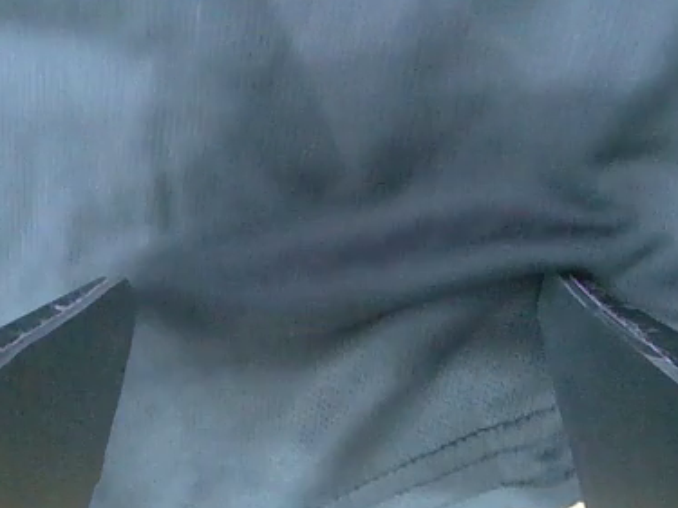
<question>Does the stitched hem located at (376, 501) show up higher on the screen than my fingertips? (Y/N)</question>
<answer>N</answer>
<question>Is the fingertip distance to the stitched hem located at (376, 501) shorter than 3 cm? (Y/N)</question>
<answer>N</answer>
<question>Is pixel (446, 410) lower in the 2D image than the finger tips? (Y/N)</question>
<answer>Y</answer>
